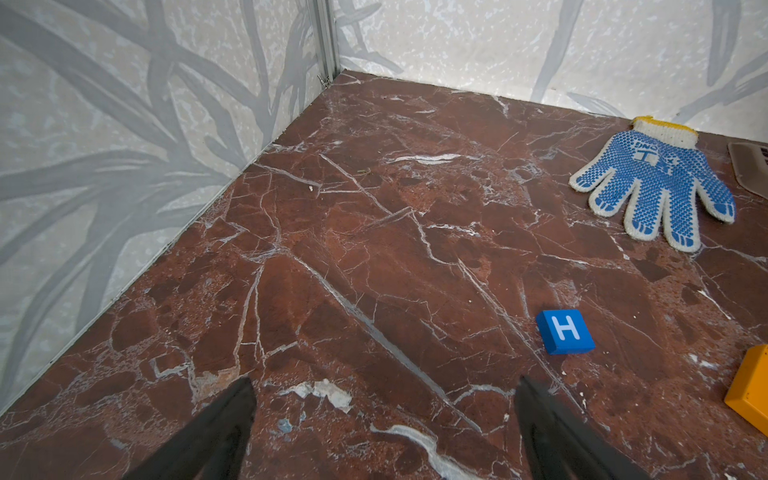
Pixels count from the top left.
Does a leftward translation of the gripper move it toward the glove?

No

Relative to the blue cube @ column 566, row 337, where is the glove @ column 649, row 164 along the camera's left/right, up/down and forward/back axes? Measure in inches.

Right by 7.4 inches, then up by 6.2 inches, then forward by 4.9 inches

